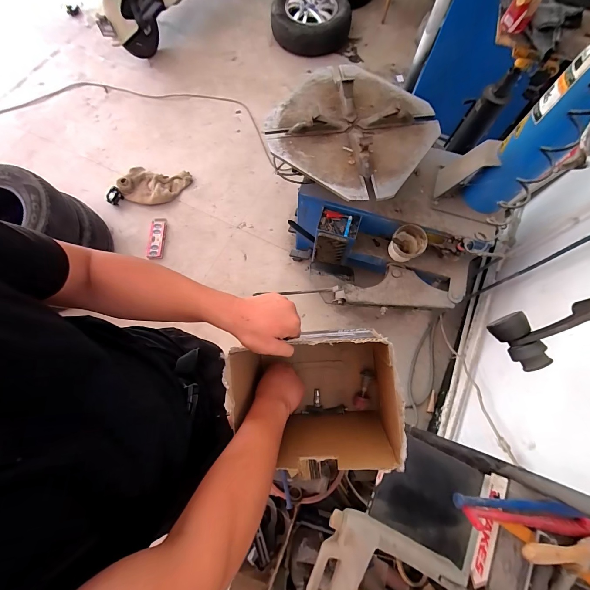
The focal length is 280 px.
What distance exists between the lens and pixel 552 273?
3.298ft

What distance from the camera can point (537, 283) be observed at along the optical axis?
3.464 ft

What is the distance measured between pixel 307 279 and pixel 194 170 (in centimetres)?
90.8

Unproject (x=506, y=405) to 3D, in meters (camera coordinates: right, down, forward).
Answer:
(0.698, 0.363, 0.925)

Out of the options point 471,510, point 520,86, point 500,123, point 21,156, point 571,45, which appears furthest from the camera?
point 21,156

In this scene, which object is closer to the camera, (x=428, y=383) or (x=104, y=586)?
(x=104, y=586)

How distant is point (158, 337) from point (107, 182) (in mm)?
1432

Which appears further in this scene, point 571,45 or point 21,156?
point 21,156

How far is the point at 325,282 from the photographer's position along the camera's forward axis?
3.850 feet

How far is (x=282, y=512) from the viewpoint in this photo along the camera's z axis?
106.5 cm

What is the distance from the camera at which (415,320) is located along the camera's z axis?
139.1cm

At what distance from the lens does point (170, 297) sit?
1.282 feet

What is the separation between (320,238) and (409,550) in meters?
0.93

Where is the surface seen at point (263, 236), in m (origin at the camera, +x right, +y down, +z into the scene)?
(-0.176, -0.327, 1.563)

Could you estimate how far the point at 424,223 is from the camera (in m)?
1.04

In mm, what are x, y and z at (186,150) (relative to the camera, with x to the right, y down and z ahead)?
(-628, -832, 1619)

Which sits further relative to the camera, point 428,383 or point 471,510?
point 428,383

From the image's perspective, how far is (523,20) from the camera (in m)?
0.81

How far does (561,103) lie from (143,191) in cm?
167.6

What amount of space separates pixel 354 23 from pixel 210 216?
5.195 ft

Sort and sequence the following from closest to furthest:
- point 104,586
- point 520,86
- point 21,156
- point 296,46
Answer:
point 104,586, point 520,86, point 21,156, point 296,46

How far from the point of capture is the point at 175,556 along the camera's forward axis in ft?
0.83

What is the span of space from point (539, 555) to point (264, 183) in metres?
1.62
